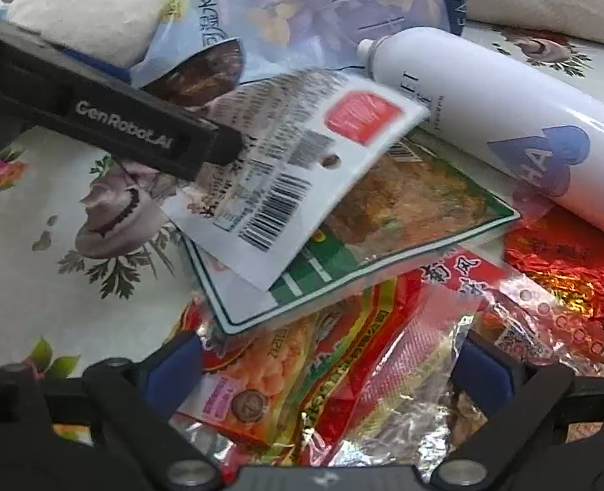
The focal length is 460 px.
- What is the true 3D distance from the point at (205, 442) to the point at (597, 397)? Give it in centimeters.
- 11.6 cm
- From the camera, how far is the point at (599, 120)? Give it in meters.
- 0.177 m
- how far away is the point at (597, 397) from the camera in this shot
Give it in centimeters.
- 7.5 cm
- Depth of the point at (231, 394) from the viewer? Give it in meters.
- 0.141 m
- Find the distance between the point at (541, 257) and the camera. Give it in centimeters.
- 17.6 cm
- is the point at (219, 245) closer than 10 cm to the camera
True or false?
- False
